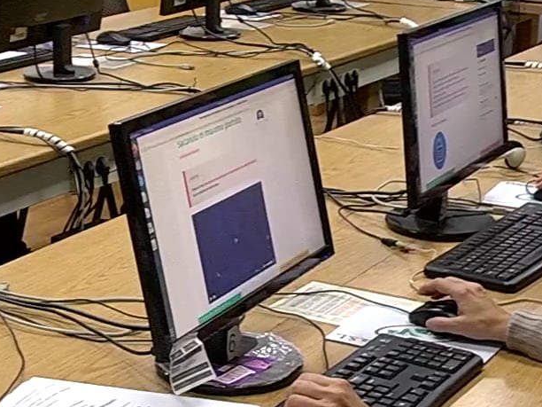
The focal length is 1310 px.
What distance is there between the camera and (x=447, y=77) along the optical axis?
2452 mm

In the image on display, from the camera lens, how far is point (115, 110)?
11.4 feet

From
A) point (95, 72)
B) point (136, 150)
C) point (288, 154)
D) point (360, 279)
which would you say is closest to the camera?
point (136, 150)

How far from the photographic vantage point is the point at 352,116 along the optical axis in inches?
189

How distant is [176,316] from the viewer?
1.66 m

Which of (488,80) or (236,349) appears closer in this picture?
(236,349)

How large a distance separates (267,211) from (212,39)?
2751 mm

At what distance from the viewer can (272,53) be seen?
14.2 ft

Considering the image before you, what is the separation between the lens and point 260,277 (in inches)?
72.4

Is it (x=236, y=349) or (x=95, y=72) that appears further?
(x=95, y=72)

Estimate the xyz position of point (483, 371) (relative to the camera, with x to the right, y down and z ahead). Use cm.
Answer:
(31, 24, 191)

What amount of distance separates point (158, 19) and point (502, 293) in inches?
118

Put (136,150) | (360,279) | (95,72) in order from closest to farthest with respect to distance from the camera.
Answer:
(136,150)
(360,279)
(95,72)

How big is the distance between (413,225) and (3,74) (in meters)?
1.80

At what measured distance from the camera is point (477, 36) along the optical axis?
8.42 ft

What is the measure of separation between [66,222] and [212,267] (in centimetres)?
319

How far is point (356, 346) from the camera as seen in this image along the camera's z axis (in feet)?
6.47

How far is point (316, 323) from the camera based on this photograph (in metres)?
2.07

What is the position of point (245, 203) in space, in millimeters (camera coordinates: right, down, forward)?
(-35, 0, 1805)

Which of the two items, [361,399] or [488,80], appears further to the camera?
[488,80]

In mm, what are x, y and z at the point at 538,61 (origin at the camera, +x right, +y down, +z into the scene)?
(906, -479, 4567)

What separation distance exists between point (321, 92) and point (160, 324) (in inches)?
107

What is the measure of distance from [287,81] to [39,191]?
51.3 inches
